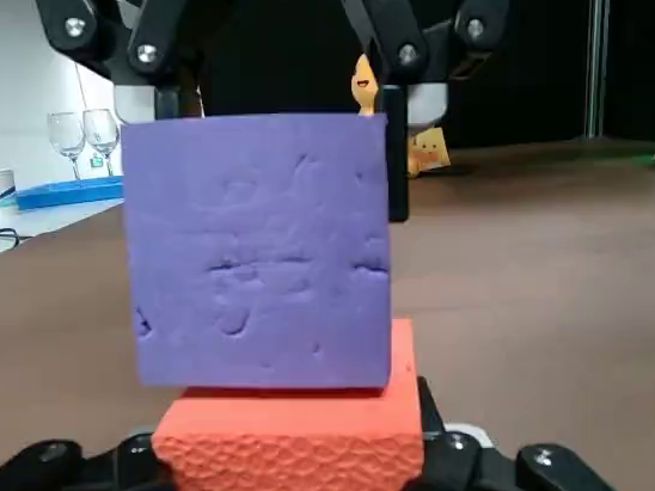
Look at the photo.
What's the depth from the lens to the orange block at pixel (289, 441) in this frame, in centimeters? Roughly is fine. Somewhere near 10 cm.
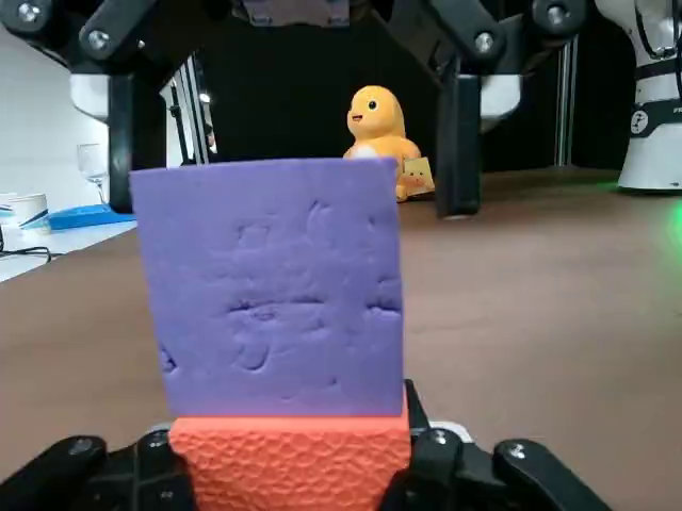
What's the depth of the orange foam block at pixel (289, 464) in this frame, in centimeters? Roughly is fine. Somewhere near 10 cm.
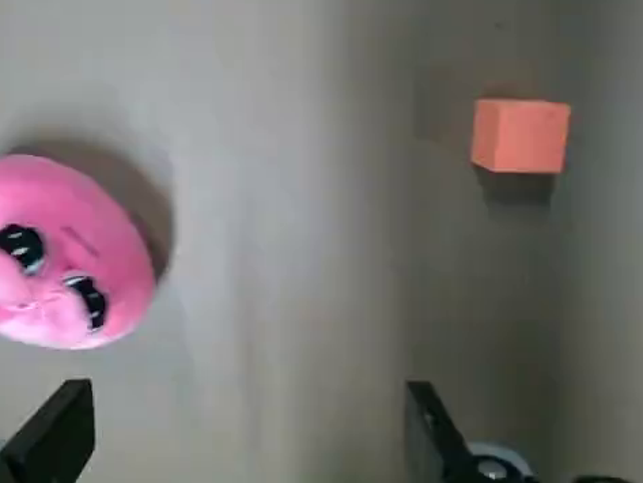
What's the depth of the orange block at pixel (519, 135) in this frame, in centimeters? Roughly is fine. Somewhere near 48 cm.
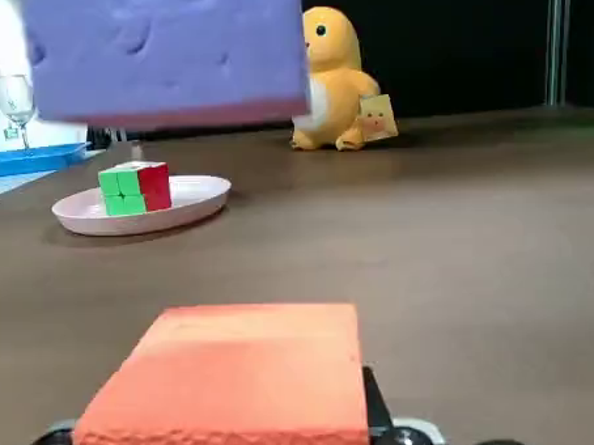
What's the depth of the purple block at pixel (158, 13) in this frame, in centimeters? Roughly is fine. Somewhere near 9 cm.
